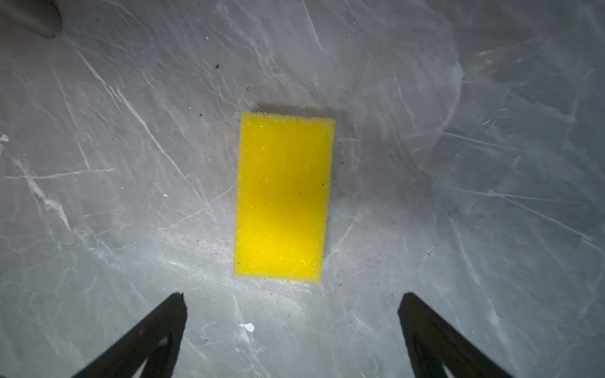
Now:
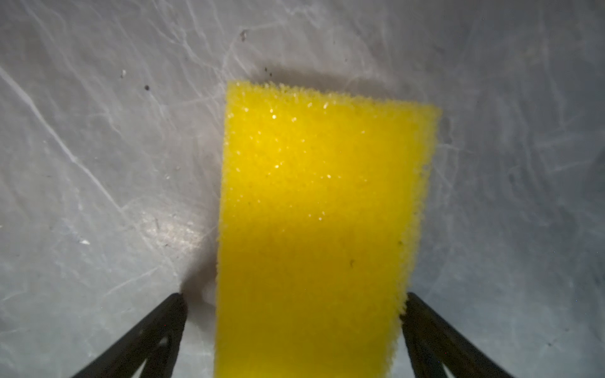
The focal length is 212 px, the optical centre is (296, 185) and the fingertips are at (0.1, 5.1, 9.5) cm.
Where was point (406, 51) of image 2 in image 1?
[328, 93]
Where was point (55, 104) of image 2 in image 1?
[156, 124]
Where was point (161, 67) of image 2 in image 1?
[207, 105]
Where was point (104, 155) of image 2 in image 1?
[178, 149]
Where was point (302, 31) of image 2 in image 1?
[276, 86]
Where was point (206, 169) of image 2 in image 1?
[229, 155]
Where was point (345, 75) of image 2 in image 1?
[298, 105]
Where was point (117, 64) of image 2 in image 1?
[186, 104]
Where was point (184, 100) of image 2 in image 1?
[218, 120]
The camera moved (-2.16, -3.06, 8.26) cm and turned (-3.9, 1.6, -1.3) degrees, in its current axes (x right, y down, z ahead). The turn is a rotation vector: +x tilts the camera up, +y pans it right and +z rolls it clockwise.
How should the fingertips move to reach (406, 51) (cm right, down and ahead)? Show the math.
Same point in image 1: (328, 93)
Lens distortion: small
Without the rotation = (328, 93) rotated by (3.9, -1.6, 1.3) degrees = (325, 76)
Parallax in x = 325 − 406 = -81 px
Pixels from centre = 325 − 296 = 29 px
Depth = (focal length × move right − pixels from centre × move ahead) ÷ parallax = (212 × (-2.16) − 29 × 8.26) ÷ (-81) = (-457.92 − 239.54) ÷ (-81) = -697.46 ÷ (-81) = 8.6 cm
Right of the camera ≈ 4.5 cm
Down from the camera ≈ -5.1 cm
Offset = (right, down, depth) − fingertips = (4.5, -5.1, 8.6) − (0.1, 5.1, 9.5) = (4.4, -10.2, -0.9) cm
If I closed now, would that point be between the fingertips? no
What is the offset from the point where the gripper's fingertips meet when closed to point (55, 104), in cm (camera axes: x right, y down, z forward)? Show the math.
Same point in image 1: (156, 124)
Lens distortion: small
Without the rotation = (156, 124) rotated by (3.9, -1.6, 1.3) degrees = (146, 103)
Parallax in x = 146 − 55 = 91 px
Pixels from centre = 146 − 296 = -150 px
Depth = (focal length × move right − pixels from centre × move ahead) ÷ parallax = (212 × (-2.16) − (-150) × 8.26) ÷ 91 = (-457.92 − (-1239)) ÷ 91 = 781.08 ÷ 91 = 8.6 cm
Right of the camera ≈ -9.8 cm
Down from the camera ≈ -3.1 cm
Offset = (right, down, depth) − fingertips = (-9.8, -3.1, 8.6) − (0.1, 5.1, 9.5) = (-9.9, -8.2, -0.9) cm
If I closed now, would that point be between the fingertips? no
